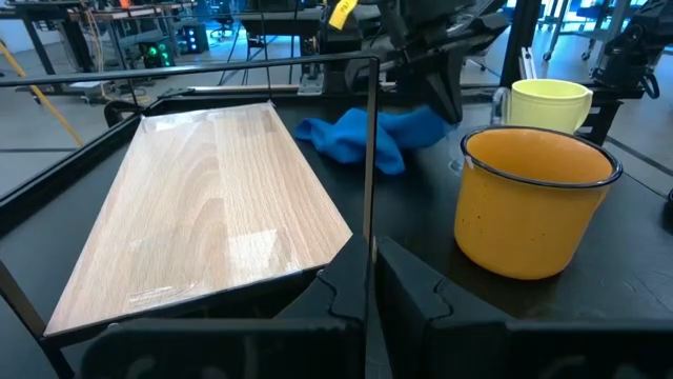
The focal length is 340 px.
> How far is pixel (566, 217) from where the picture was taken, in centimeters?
24.9 cm.
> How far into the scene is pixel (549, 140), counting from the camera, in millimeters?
305 mm.
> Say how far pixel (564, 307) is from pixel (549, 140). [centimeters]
14.4 cm.
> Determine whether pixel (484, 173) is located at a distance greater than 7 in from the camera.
Yep.
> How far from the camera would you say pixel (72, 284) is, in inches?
9.3 in.
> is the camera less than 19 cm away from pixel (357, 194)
Nope.
